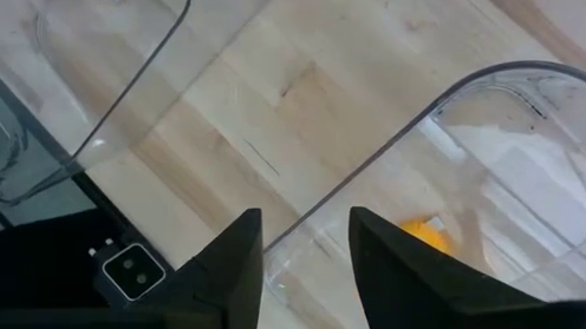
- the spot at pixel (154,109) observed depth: 12.3 inches.
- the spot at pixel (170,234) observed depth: 13.6 inches.
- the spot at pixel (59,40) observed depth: 13.0 inches.
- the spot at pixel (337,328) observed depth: 12.0 inches.
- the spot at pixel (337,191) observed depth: 10.7 inches.
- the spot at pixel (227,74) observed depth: 10.9 inches.
